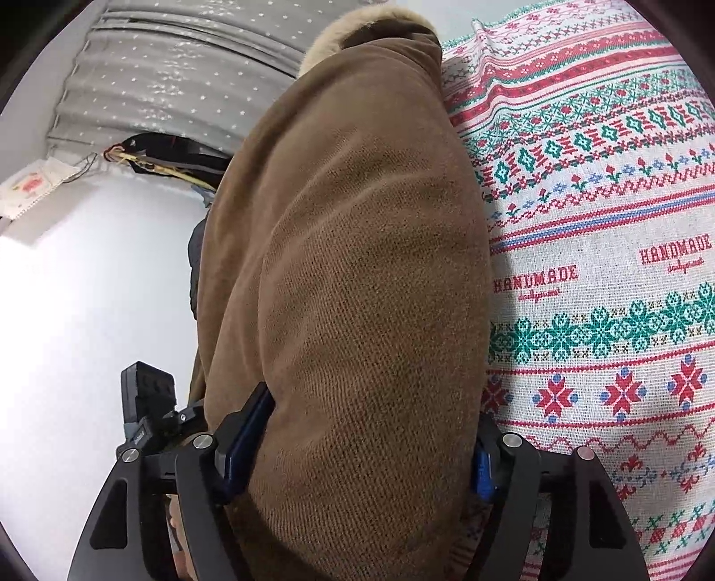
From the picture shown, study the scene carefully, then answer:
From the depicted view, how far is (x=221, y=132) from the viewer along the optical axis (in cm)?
155.6

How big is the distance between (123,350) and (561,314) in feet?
5.72

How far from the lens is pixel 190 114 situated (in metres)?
1.36

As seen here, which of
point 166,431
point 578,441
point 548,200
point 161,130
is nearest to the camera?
point 578,441

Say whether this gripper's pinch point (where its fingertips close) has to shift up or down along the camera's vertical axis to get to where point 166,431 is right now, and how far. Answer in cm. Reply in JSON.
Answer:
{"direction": "down", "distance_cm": 9.0}

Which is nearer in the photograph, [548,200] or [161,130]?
[548,200]

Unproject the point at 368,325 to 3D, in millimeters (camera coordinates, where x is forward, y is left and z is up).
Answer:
(99, -3, -4)

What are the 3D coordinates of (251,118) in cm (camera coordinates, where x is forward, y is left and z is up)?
(155.6, 79.6, 145.2)

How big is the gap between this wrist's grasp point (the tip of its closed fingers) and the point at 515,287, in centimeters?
11.1

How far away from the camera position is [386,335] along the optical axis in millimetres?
97

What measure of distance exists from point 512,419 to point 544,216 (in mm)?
125

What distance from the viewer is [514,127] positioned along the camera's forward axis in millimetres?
154

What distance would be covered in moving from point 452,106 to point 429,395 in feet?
0.94

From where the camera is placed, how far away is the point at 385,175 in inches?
4.68

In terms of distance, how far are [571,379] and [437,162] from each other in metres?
0.14

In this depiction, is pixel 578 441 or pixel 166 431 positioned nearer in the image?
pixel 578 441

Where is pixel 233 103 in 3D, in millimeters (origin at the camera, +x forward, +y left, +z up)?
(1426, 919, 1547)

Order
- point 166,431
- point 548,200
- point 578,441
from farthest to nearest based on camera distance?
1. point 166,431
2. point 548,200
3. point 578,441

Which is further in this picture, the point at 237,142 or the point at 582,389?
the point at 237,142

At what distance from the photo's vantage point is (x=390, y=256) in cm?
10.4

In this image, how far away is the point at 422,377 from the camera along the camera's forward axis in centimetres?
9.3

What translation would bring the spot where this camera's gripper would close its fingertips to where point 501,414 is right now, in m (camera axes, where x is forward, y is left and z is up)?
(0.011, -0.084, -0.023)

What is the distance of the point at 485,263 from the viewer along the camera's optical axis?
0.383 feet

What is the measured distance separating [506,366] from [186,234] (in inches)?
83.14

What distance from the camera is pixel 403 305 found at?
99mm

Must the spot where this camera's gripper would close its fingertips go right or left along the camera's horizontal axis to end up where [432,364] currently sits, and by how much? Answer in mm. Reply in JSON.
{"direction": "right", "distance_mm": 25}

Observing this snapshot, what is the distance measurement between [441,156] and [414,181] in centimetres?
3.5
